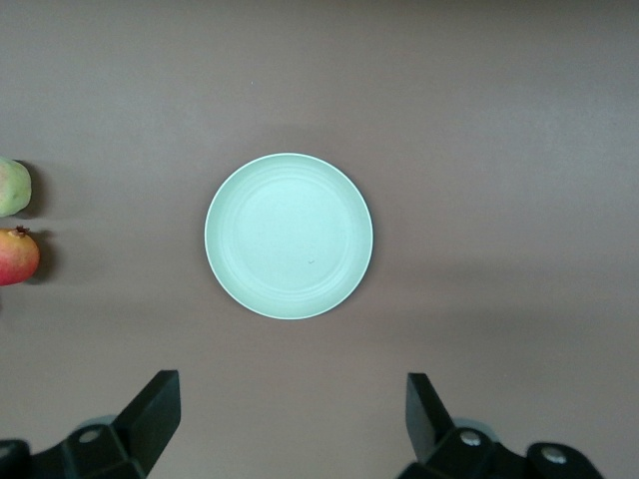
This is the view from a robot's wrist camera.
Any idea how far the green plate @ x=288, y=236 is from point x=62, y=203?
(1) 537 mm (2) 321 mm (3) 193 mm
2
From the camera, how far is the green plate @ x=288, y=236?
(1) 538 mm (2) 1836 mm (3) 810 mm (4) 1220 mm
1
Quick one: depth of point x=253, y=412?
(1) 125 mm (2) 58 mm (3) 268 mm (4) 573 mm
4
